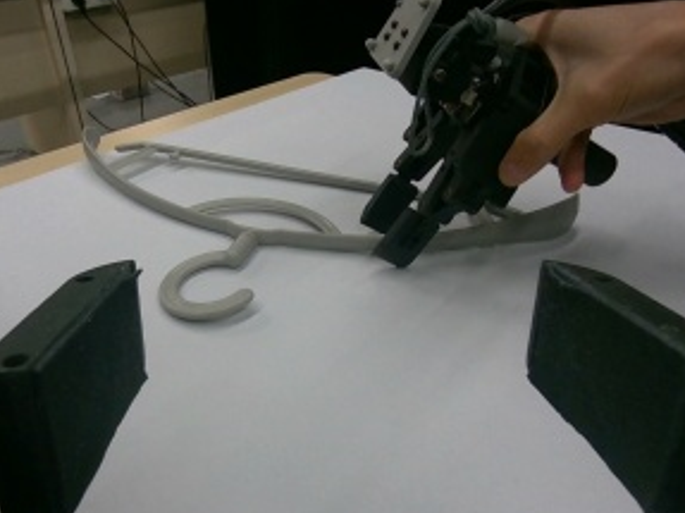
From where the camera sits, does pixel (184, 180) lie nearer than pixel (468, 27)? (yes/no) Answer: No.
From where the camera sits, does pixel (103, 385) lie nearer than pixel (213, 320)? (yes/no) Answer: Yes.
From where the camera sits, does pixel (106, 294) lie nearer than pixel (569, 94)? (yes/no) Answer: Yes.
Let me know whether pixel (624, 273) is farther from the camera than 8 inches. (yes/no) Answer: Yes.
